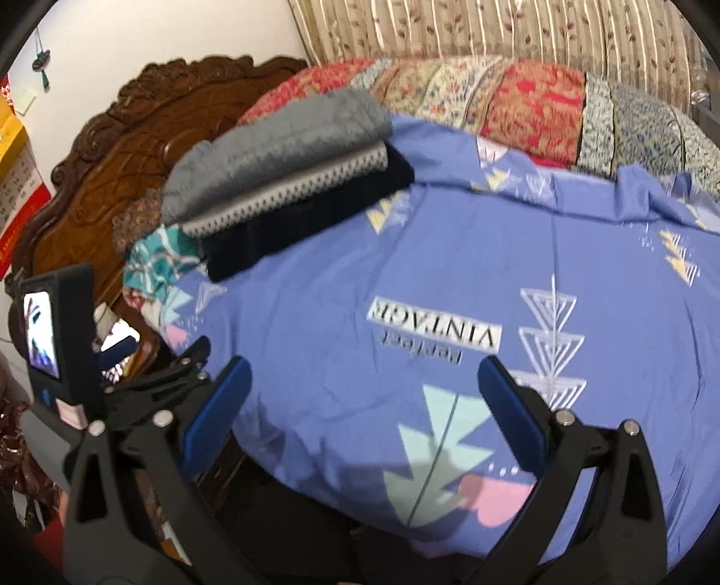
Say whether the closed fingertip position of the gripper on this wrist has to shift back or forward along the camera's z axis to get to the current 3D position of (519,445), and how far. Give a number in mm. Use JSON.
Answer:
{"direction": "back", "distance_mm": 56}

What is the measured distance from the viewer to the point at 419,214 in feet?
1.580

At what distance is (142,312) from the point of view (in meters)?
0.565

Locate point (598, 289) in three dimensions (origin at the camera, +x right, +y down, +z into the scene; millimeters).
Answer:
(328, 6, 287)

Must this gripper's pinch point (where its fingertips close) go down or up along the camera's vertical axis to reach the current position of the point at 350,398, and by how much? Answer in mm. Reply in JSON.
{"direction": "down", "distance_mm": 90}

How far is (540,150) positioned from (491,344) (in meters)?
0.465

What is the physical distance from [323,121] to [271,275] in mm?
304

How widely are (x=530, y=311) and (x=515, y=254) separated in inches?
4.15

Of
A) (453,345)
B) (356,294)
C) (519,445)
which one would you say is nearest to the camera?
(519,445)

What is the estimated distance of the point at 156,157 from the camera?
695mm

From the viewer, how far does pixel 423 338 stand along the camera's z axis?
1.059 ft

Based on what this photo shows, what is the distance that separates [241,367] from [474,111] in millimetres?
692

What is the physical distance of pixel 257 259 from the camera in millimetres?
520

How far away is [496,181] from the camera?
477 mm

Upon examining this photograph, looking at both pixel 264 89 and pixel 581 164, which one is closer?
pixel 581 164

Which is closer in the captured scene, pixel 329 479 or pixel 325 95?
pixel 329 479

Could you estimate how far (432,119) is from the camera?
22.98 inches

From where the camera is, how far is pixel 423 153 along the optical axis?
1.871ft

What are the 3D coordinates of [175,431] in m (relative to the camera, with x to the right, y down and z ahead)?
(-0.059, 0.046, 0.063)

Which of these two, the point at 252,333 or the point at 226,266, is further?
the point at 226,266

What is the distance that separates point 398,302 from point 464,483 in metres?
0.239

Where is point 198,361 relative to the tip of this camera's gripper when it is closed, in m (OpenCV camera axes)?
(-0.121, 0.019, 0.039)

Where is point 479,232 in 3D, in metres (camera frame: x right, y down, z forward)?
(0.186, -0.085, 0.421)

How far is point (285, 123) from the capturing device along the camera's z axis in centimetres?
45.3

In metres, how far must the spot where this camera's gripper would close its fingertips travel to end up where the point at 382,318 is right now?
0.224

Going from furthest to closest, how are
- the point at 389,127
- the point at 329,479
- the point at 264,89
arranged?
the point at 264,89, the point at 389,127, the point at 329,479

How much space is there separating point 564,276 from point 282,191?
499mm
